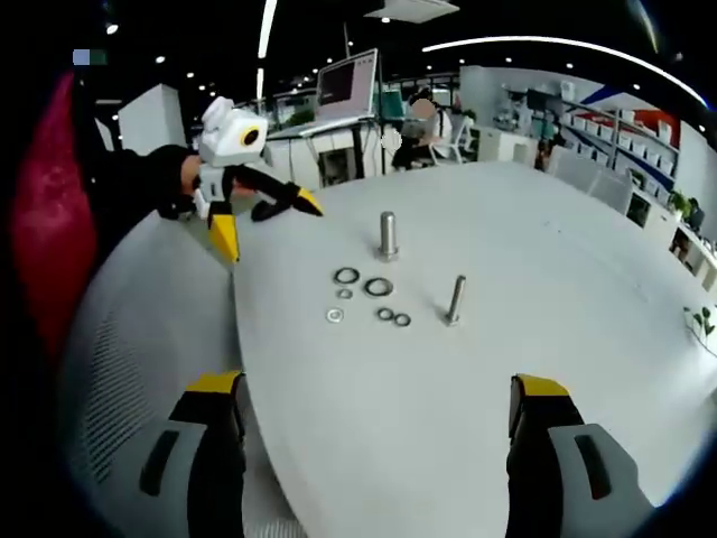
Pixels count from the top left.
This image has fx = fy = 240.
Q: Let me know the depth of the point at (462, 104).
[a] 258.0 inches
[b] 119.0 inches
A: b
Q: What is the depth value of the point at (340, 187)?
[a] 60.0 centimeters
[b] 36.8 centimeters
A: a
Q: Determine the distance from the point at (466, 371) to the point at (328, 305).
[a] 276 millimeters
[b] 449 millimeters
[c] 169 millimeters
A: c
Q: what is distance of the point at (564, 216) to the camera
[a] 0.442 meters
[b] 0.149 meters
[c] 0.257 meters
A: a
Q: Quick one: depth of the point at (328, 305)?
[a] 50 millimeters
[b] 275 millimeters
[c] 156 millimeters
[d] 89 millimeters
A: b
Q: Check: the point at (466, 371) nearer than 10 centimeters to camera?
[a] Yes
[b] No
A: b
